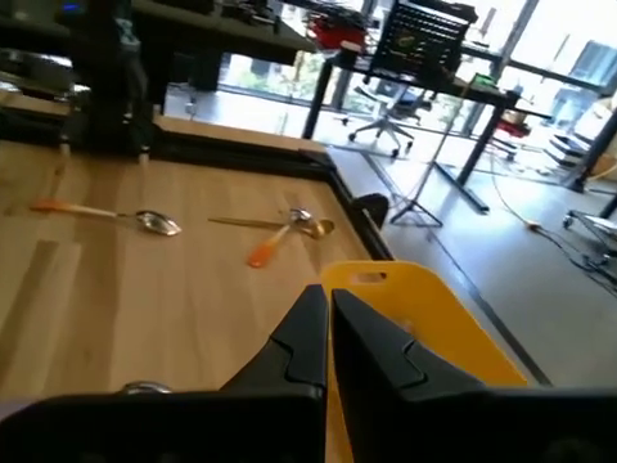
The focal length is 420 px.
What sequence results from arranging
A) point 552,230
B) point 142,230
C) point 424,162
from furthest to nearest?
point 424,162
point 552,230
point 142,230

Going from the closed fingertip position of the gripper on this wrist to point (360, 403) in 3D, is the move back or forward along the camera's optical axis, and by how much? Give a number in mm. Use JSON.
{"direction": "back", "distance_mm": 33}

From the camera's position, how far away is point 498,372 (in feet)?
1.21

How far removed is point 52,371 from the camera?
321 mm

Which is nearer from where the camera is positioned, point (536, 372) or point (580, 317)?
point (536, 372)

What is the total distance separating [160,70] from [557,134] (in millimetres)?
4748

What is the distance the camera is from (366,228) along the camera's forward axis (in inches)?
24.93

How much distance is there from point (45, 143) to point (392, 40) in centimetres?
199.9

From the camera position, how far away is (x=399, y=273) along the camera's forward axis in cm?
45.0

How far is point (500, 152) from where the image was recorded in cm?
420.9

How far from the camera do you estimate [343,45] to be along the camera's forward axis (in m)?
2.34

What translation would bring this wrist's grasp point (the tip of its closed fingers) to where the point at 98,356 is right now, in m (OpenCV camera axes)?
(-0.184, 0.086, 0.234)

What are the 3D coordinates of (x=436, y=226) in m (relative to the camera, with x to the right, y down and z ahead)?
(0.817, -0.029, 2.695)

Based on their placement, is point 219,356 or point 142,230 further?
point 142,230

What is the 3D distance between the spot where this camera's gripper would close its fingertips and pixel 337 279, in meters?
0.31

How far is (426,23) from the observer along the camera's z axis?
2165 mm

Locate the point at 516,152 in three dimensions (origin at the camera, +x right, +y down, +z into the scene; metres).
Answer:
(2.090, -0.797, 4.246)

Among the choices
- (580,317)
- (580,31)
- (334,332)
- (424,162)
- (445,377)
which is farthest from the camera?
(580,31)

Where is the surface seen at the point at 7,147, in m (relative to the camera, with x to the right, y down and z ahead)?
(-0.412, -0.115, 0.553)

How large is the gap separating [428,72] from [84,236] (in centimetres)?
228.8

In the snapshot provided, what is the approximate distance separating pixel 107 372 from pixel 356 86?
11.498ft

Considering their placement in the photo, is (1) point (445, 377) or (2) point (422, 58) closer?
(1) point (445, 377)

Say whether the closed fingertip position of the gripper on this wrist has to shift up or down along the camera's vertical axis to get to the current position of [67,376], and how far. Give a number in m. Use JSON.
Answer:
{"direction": "down", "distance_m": 0.095}

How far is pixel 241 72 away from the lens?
340.2 centimetres

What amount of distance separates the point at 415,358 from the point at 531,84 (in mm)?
4938

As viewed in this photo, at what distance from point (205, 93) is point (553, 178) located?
11.186 feet

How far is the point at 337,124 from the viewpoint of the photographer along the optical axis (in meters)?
3.58
